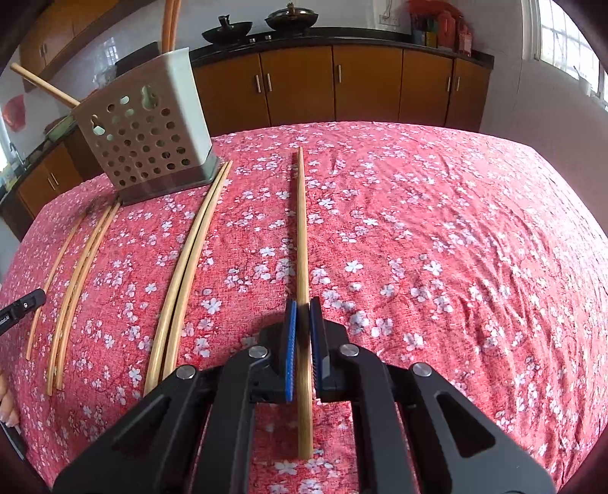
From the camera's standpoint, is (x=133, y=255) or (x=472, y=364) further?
(x=133, y=255)

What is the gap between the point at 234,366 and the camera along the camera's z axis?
0.219 feet

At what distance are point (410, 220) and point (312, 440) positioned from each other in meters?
0.163

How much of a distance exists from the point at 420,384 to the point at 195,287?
14.2 centimetres

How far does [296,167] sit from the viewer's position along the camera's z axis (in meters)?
0.230

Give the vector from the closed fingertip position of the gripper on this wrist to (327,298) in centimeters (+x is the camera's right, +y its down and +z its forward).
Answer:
(1.3, -0.6, 0.5)

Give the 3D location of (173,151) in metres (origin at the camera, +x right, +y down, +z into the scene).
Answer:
(-0.127, -0.092, 0.189)

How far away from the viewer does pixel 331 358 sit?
0.076m

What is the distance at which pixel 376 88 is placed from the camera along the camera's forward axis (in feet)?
3.529

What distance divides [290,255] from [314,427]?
10.7cm

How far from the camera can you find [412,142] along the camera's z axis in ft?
0.855

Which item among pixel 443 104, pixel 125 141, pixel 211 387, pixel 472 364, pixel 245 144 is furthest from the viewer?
pixel 443 104

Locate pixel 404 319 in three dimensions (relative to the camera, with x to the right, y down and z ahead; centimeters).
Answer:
(5.7, 4.1, 12.0)

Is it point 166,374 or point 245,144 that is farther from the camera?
point 245,144

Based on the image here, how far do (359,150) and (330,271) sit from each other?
6.54 inches

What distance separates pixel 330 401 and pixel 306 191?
169 millimetres

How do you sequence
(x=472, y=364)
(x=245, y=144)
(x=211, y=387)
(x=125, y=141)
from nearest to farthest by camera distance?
(x=211, y=387) → (x=472, y=364) → (x=125, y=141) → (x=245, y=144)

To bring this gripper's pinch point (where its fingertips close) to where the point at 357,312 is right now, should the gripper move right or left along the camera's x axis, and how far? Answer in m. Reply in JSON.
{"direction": "right", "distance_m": 0.029}

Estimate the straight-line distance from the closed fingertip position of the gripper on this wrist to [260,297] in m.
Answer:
0.029

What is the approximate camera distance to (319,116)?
3.967ft

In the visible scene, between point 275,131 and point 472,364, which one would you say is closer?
point 472,364

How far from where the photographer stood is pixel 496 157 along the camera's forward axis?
0.811 feet

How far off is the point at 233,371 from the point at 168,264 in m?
0.128

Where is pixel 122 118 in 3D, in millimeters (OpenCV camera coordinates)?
(-169, -119, 144)

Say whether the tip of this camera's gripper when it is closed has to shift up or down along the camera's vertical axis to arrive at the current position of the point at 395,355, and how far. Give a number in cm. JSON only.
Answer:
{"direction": "down", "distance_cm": 2.1}

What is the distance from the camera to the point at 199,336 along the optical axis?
4.83 inches

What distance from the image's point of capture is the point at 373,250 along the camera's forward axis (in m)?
0.153
